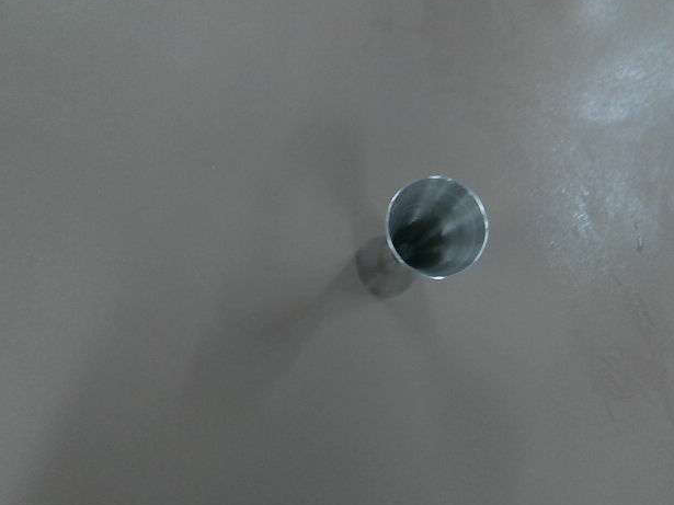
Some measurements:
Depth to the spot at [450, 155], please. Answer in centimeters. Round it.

36

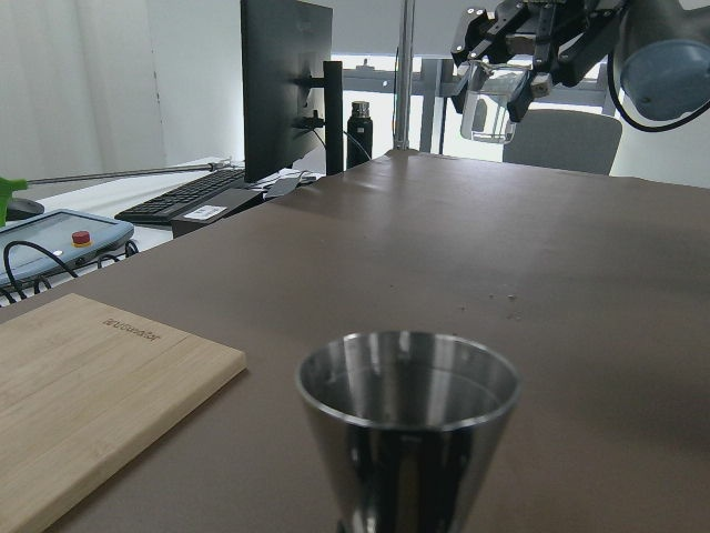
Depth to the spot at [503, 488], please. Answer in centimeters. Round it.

35

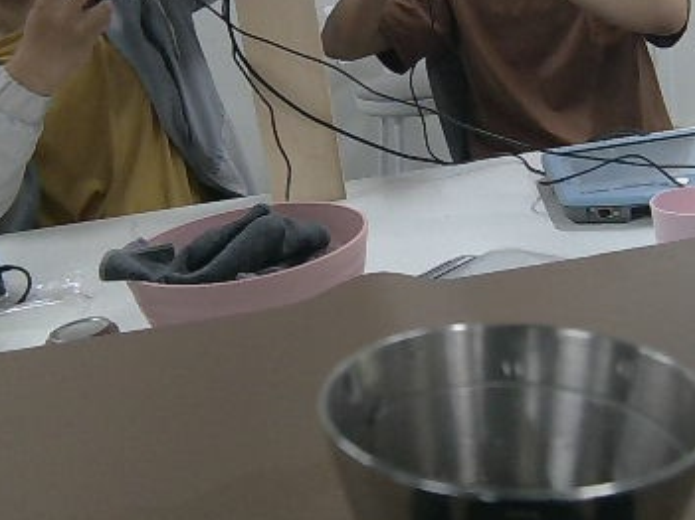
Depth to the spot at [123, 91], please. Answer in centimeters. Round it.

133

